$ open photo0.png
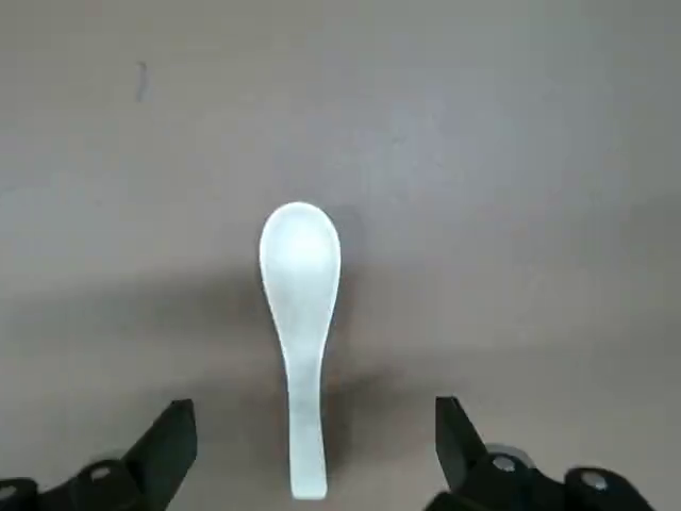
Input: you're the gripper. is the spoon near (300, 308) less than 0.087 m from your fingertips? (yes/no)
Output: yes
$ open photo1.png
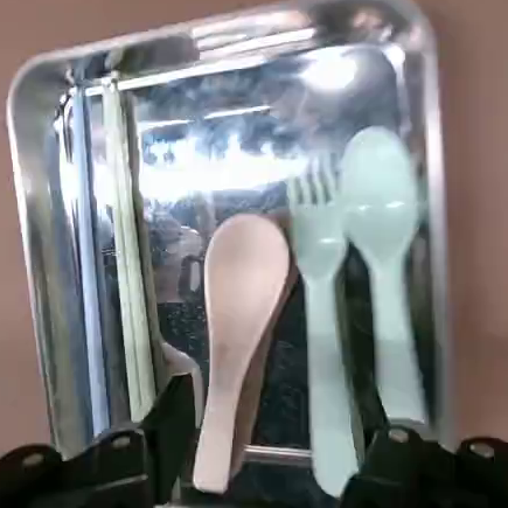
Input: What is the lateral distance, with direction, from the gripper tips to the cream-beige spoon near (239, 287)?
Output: Taken left-right from the claw, the cream-beige spoon near (239, 287) is located 0.017 m left.
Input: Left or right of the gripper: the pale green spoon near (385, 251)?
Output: To center on the pale green spoon near (385, 251), the arm must translate right.
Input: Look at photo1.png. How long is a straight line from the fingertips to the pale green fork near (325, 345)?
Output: The separation between the fingertips and the pale green fork near (325, 345) measures 0.056 m.
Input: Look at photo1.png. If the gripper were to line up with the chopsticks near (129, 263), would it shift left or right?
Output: Horizontally, the chopsticks near (129, 263) is offset from the gripper to the left.
